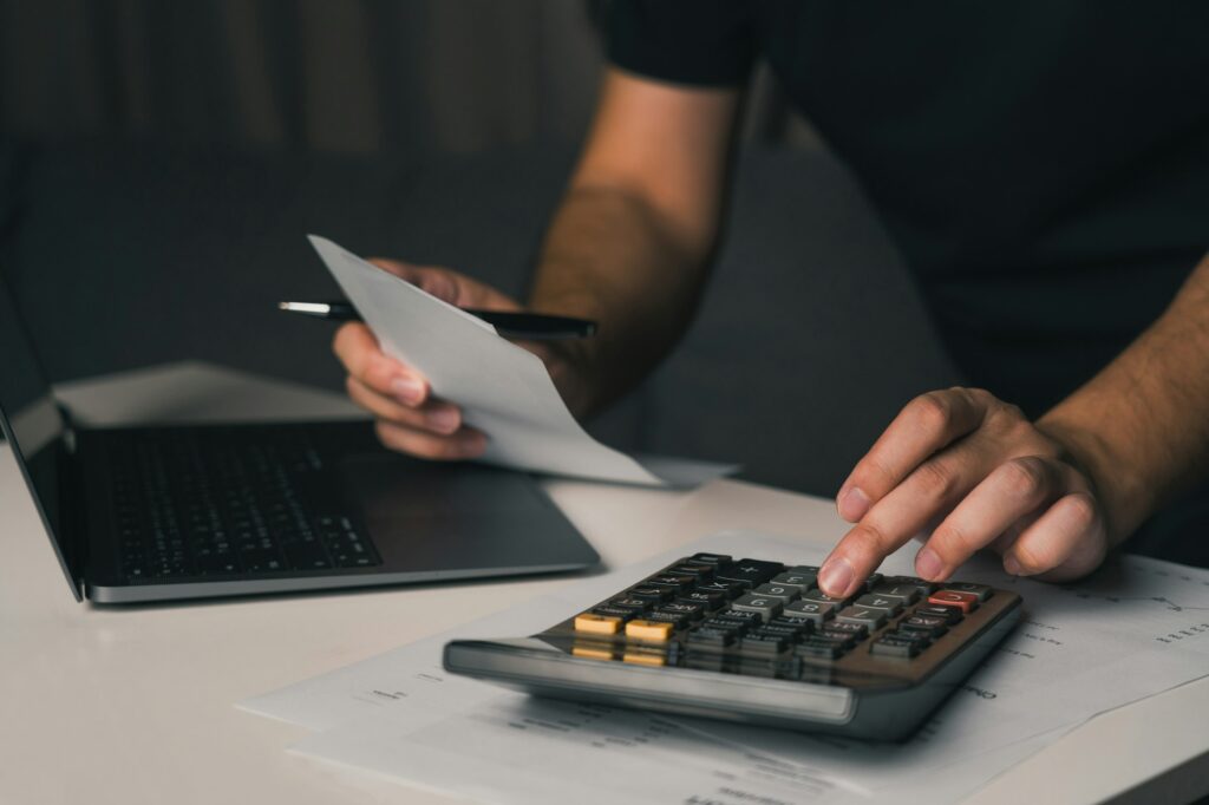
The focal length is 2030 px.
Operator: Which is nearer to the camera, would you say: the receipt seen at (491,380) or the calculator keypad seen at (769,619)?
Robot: the calculator keypad
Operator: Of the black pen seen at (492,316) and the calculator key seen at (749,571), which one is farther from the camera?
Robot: the black pen
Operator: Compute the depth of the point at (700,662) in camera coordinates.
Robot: 65.6 centimeters
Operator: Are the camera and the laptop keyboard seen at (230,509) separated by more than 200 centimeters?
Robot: no
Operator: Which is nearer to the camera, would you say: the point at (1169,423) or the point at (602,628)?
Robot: the point at (602,628)
